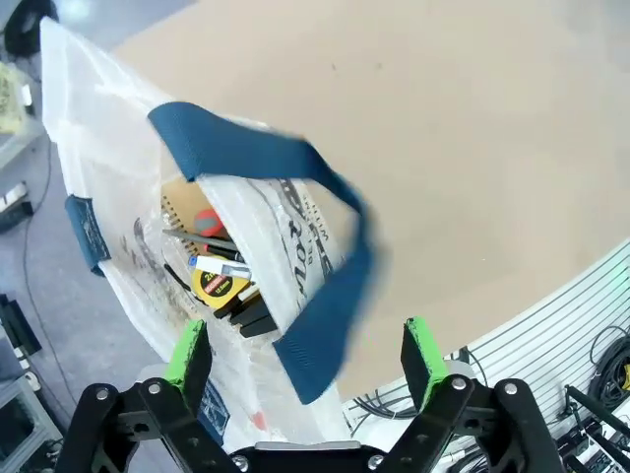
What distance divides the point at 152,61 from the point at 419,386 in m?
0.490

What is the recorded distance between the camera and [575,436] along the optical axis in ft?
2.420

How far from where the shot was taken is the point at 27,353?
4.840 feet

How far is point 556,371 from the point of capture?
2.376 feet

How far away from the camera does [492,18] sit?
413mm

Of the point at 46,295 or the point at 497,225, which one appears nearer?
the point at 497,225

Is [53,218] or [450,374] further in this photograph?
[53,218]

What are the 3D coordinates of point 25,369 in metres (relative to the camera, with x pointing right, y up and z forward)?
(-1.742, -0.674, 1.480)

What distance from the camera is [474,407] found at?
0.308 ft

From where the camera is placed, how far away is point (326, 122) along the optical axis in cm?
43.0

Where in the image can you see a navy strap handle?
[333, 332]

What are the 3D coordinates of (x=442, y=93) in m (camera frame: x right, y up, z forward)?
(0.164, 0.219, 0.432)

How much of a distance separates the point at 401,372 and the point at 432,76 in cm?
42.0

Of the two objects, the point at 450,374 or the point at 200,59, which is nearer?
the point at 450,374

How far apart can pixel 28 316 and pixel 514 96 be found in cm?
220.1

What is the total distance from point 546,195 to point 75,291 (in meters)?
1.841

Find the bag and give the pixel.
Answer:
(118, 197)

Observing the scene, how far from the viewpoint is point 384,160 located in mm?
442

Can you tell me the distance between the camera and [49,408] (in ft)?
4.975
